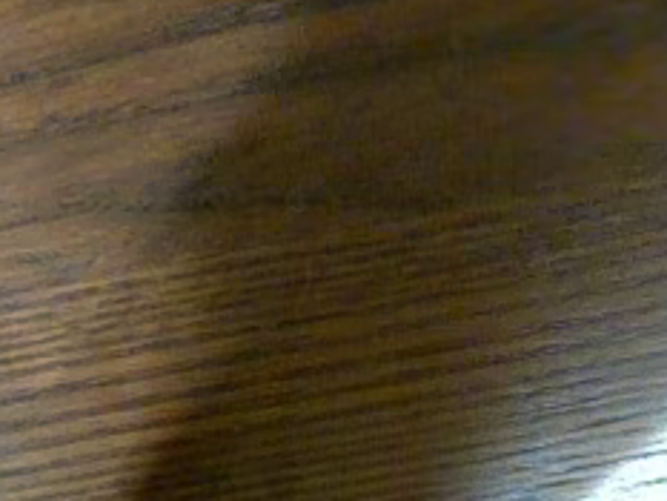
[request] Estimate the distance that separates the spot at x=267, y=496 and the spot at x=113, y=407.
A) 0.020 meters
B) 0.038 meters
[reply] A) 0.020 meters
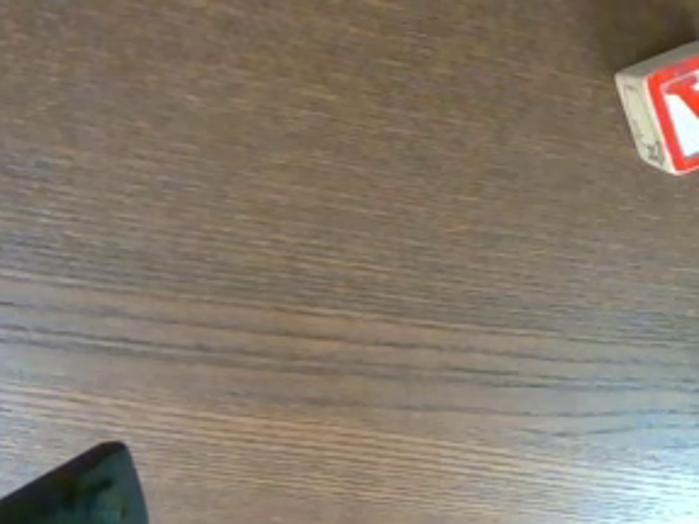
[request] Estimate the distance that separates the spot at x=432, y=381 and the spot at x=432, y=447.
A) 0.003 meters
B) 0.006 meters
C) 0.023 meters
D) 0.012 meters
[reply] C) 0.023 meters
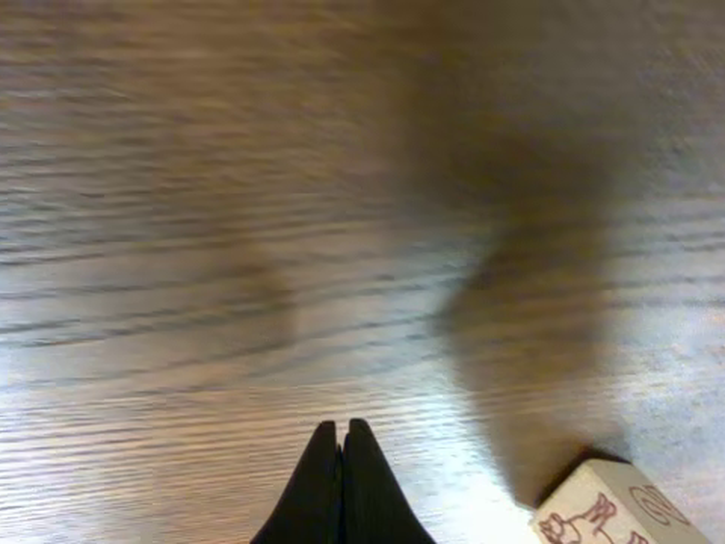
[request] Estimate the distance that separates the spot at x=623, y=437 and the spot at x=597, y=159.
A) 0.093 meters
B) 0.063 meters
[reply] A) 0.093 meters
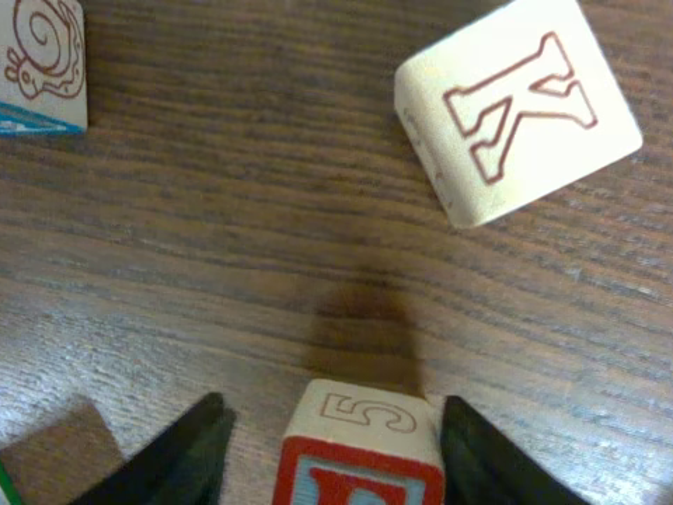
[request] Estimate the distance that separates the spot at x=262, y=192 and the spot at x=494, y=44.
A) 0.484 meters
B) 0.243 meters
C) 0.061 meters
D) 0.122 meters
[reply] C) 0.061 meters
